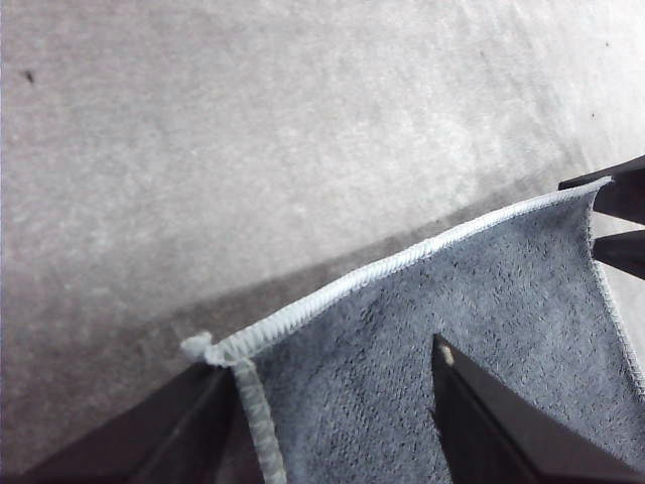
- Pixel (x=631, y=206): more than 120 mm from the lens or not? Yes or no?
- yes
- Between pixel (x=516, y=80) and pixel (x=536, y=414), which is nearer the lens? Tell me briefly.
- Pixel (x=536, y=414), I think.
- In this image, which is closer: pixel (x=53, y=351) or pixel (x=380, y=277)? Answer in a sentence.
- It's pixel (x=53, y=351).
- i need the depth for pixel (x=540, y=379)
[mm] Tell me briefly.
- Roughly 214 mm from the viewpoint.
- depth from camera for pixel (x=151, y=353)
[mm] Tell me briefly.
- About 116 mm from the camera.
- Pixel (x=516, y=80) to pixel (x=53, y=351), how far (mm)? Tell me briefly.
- Around 280 mm, point to point.
